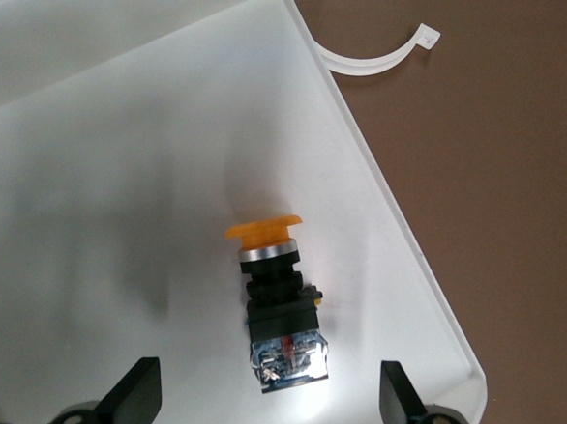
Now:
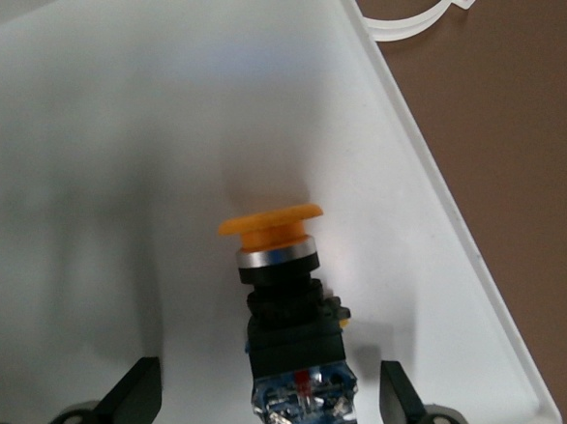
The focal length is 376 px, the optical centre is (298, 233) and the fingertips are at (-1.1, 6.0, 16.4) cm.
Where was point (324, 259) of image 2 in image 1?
[304, 256]
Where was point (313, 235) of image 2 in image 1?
[295, 237]
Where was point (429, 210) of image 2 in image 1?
[383, 219]
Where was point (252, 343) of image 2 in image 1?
[250, 317]
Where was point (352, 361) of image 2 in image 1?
[324, 330]
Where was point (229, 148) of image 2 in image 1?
[229, 171]
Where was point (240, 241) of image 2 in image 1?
[241, 242]
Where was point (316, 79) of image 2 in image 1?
[297, 121]
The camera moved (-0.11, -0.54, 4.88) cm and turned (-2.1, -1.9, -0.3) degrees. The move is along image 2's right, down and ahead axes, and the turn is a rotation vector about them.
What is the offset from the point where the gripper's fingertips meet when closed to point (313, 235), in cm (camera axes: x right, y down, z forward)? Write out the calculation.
Match in image 1: (295, 237)
Lens distortion: small, but the point shifts too little to triangulate reliably
Depth: about 15.9 cm
Right of the camera = (x - centre x) * depth / focal length = (313 - 298) * 15.9 / 376 = 0.6 cm
Down from the camera = (y - centre y) * depth / focal length = (235 - 233) * 15.9 / 376 = 0.1 cm
From the fingertips = (right, down, depth) - fingertips = (0.6, 0.1, 15.9) - (-1.1, 6.0, 16.4) = (1.7, -5.9, -0.5) cm
Would closing now pinch that exact spot? no
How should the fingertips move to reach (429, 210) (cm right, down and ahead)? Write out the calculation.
Match in image 1: (383, 219)
Lens distortion: small
Without the rotation = (383, 219) rotated by (2.1, 1.9, 0.3) degrees = (397, 205)
Disparity in x = 397 - 429 = -32 px
Pixels from centre = 397 - 298 = 99 px
Depth = (focal length * move right - pixels from centre * move ahead) / disparity = (376 * (-0.11) - 99 * 4.88) / (-32) = (-41.36 - 483.12) / (-32) = -524.48 / (-32) = 16.4 cm
Right of the camera = (x - centre x) * depth / focal length = (429 - 298) * 16.4 / 376 = 5.7 cm
Down from the camera = (y - centre y) * depth / focal length = (210 - 233) * 16.4 / 376 = -1.0 cm
From the fingertips = (right, down, depth) - fingertips = (5.7, -1.0, 16.4) - (-1.1, 6.0, 16.4) = (6.8, -7.0, 0.0) cm
Would closing now pinch that exact spot? no
